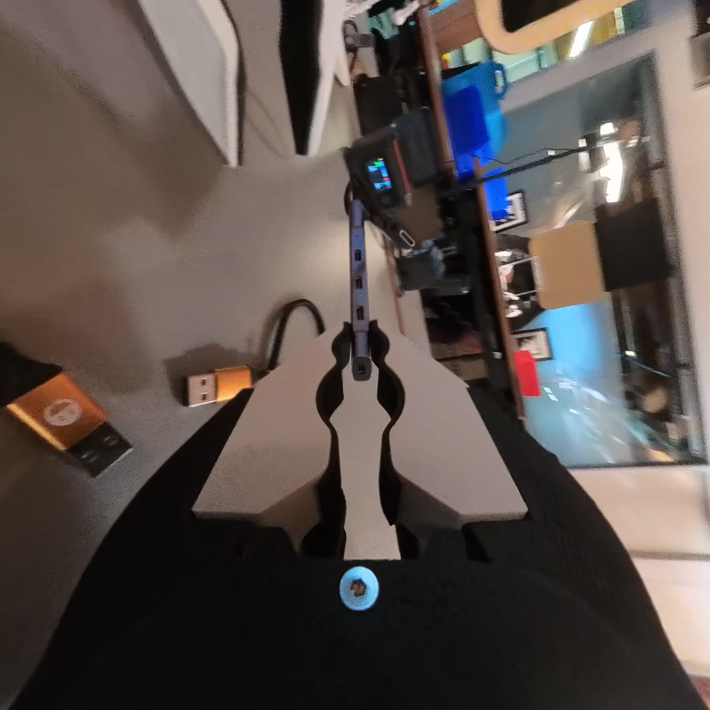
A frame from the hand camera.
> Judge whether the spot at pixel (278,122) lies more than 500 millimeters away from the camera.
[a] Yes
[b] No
[b]
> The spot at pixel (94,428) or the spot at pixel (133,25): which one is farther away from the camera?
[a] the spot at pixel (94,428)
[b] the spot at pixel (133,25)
[b]
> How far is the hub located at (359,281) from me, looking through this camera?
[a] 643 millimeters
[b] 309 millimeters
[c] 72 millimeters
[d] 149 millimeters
[d]
